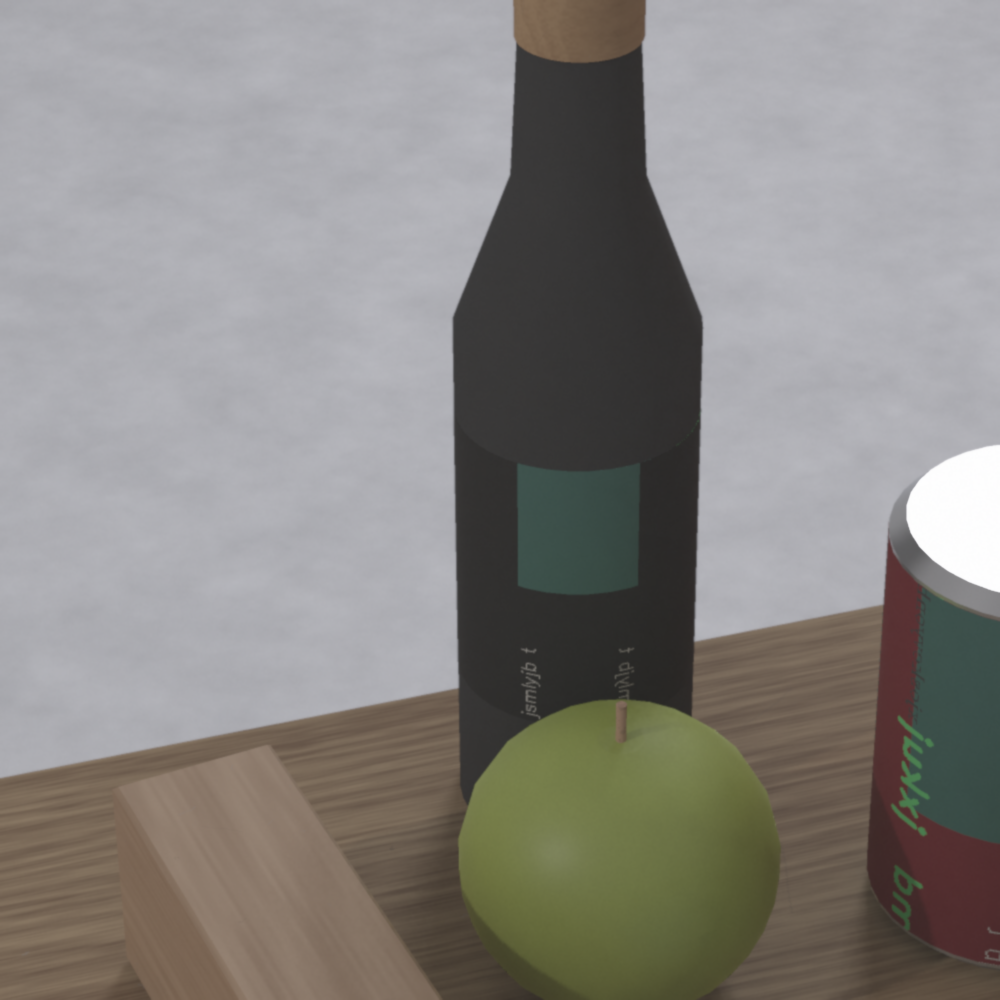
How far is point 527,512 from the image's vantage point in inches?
32.55

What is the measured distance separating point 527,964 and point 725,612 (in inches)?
55.51

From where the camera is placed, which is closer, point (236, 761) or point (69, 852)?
point (236, 761)

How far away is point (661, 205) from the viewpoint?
8.712ft

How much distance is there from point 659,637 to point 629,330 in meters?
0.09

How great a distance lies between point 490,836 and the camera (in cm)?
80.2

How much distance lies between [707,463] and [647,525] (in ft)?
5.00

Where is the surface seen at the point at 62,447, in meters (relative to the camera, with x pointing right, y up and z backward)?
(-0.299, 0.036, -2.374)

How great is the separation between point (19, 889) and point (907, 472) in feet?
5.01

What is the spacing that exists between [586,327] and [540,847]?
12.0 centimetres

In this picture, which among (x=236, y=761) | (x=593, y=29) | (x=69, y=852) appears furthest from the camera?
(x=69, y=852)

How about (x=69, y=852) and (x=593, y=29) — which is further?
(x=69, y=852)

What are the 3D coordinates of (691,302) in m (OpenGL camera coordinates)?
(0.045, 0.047, -0.822)

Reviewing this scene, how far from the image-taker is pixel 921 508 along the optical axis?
81.2 centimetres

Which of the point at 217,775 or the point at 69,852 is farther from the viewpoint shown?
the point at 69,852

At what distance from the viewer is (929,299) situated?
2533mm

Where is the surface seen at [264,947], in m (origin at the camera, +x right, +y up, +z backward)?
(-0.052, -0.099, -0.769)

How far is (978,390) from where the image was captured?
7.962 ft

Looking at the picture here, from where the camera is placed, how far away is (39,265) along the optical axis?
2.58 metres

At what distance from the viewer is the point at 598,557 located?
831mm

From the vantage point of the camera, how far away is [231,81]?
2.84m

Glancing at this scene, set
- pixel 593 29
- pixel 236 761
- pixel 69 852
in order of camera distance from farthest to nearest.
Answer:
pixel 69 852, pixel 236 761, pixel 593 29

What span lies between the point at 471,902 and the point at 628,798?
1.94 inches
